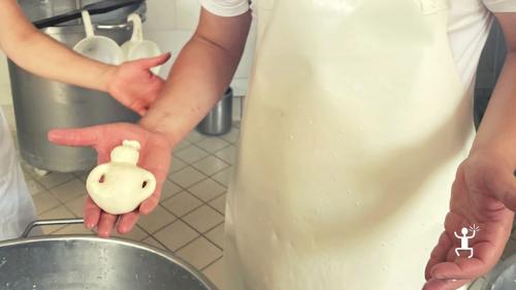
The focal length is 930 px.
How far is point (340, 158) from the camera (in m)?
1.355
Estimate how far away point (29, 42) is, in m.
1.600
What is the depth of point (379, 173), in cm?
135.2
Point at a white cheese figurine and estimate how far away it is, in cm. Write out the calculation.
Position in the image: (121, 181)
Edge pixels: (104, 211), (139, 145)
Apparent size = sqrt((139 - 104)^2 + (211 - 145)^2) = 75 px
Real size ≈ 10.5 cm
Distance = focal length * real size / apparent size = 930 * 10.5 / 75 = 130.2 cm
